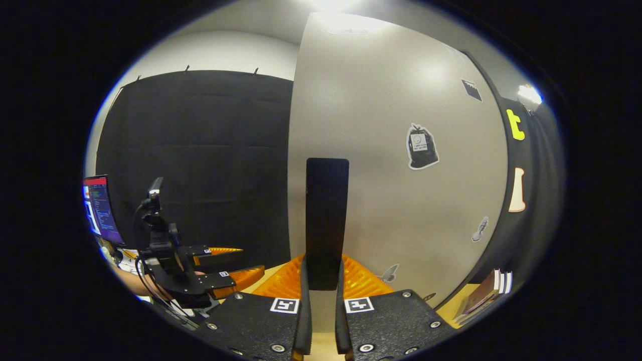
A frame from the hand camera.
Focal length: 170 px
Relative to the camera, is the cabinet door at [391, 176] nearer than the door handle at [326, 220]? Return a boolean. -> False
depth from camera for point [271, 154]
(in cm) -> 66.9 centimetres.
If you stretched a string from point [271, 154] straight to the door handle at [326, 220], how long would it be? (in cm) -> 62.1 centimetres.
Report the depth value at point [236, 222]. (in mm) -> 600 millimetres.
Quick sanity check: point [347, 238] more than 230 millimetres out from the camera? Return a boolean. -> False
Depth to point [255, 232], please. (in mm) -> 657 millimetres.
